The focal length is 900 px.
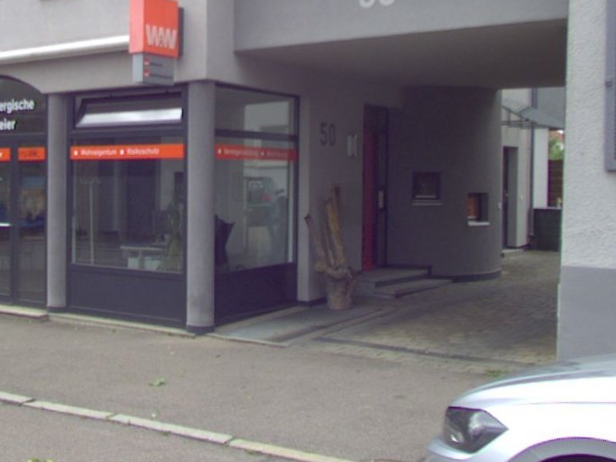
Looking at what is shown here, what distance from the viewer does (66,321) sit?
10.8m

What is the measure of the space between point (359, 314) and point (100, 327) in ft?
10.6

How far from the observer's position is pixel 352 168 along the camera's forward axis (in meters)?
12.8

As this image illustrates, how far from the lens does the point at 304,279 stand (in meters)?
11.9

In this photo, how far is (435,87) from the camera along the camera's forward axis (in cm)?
1421

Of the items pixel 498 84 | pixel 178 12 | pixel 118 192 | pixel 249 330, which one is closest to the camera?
pixel 178 12

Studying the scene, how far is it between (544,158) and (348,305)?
10214mm

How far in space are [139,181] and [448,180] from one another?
8074 mm

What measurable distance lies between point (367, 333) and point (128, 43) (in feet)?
13.4

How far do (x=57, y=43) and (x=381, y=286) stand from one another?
18.0ft

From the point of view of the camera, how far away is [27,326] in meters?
10.8

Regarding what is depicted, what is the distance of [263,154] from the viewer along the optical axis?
1102 cm

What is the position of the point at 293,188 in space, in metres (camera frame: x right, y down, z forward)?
(-0.20, -0.53, 11.91)

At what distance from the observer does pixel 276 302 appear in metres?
11.4

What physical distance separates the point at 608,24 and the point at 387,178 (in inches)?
268

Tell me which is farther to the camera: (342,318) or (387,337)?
(342,318)

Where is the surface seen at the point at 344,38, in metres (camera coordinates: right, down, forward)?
(0.36, -1.93, 9.47)

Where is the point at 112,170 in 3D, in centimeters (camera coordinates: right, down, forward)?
(-361, -108, 1651)

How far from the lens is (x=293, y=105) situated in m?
13.2

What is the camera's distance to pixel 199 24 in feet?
31.8

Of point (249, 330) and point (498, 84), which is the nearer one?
point (249, 330)

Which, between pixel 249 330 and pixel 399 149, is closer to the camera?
pixel 249 330

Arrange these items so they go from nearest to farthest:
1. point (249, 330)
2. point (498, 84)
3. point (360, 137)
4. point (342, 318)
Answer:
point (249, 330) < point (342, 318) < point (360, 137) < point (498, 84)
